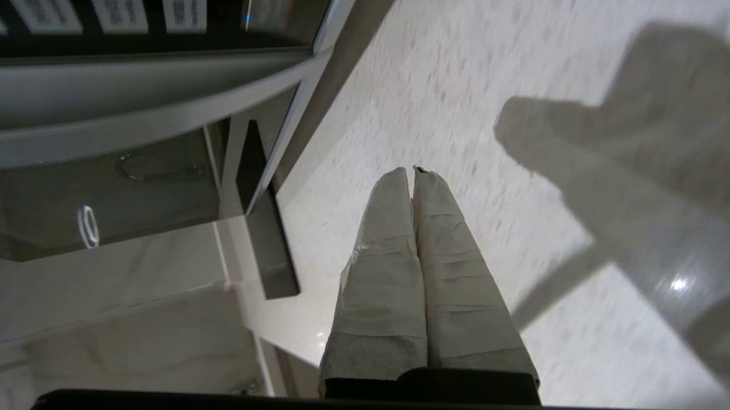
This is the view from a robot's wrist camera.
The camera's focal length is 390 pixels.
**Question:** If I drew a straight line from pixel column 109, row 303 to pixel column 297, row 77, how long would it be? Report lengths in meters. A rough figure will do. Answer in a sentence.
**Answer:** The distance is about 1.14 metres.

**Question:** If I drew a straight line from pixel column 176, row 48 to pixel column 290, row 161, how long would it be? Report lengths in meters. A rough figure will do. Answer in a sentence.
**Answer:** The distance is about 0.21 metres.

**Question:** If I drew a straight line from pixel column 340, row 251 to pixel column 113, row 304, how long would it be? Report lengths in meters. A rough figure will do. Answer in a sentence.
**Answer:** The distance is about 1.04 metres.

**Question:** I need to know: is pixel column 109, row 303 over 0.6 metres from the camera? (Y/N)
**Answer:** Y

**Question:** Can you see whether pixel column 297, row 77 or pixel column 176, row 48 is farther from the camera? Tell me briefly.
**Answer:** Pixel column 297, row 77, I'd say.

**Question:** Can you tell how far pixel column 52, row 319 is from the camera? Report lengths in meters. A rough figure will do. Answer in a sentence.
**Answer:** The depth is 1.02 metres.

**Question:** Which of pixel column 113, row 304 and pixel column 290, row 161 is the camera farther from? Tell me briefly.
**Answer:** Probably pixel column 113, row 304.

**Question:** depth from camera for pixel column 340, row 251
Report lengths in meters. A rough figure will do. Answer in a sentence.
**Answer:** The camera is 0.31 metres from pixel column 340, row 251.

